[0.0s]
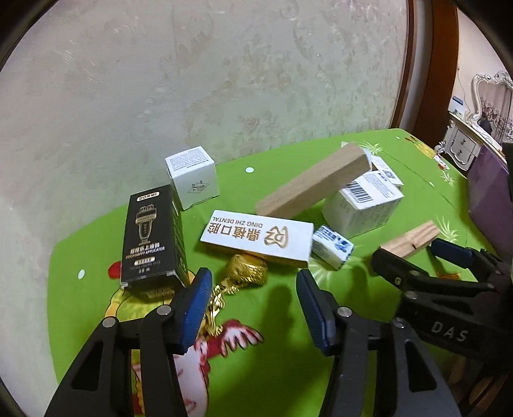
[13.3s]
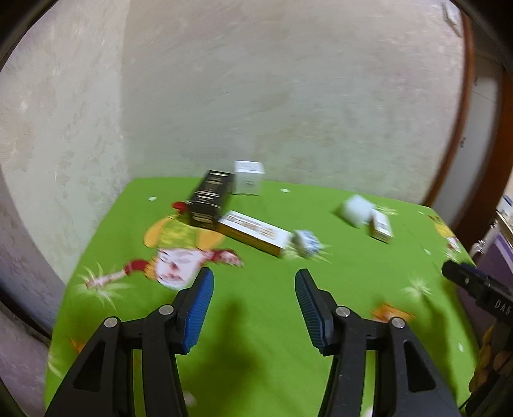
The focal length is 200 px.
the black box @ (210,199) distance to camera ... 0.221 m
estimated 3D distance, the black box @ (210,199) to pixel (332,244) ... 0.164 m
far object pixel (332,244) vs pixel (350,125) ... pixel (350,125)
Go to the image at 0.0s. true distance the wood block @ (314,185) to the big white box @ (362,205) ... 0.040 m
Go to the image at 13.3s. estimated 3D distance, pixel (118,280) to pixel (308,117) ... 0.349 m
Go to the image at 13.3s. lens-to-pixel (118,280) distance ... 0.159 m
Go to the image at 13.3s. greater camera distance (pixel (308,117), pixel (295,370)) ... pixel (308,117)
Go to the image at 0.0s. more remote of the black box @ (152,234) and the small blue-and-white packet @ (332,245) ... the small blue-and-white packet
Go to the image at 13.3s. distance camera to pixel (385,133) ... 0.309 m
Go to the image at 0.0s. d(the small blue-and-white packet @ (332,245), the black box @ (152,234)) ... 0.127 m
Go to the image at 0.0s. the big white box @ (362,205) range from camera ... 0.132 m
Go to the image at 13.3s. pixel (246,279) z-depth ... 0.190 m
